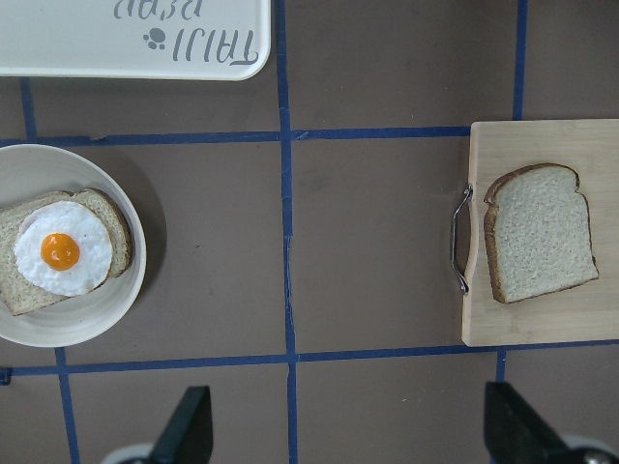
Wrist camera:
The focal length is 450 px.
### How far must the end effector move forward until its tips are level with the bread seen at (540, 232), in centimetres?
around 30.1 centimetres

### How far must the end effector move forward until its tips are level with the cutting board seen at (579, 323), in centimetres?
around 32.4 centimetres

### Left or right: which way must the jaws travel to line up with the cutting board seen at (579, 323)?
right

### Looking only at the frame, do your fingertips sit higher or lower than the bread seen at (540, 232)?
lower

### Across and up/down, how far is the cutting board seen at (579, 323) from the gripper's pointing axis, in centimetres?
right: 28.0 centimetres, then down: 7.8 centimetres

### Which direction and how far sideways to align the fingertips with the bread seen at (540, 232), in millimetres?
right: 219 millimetres

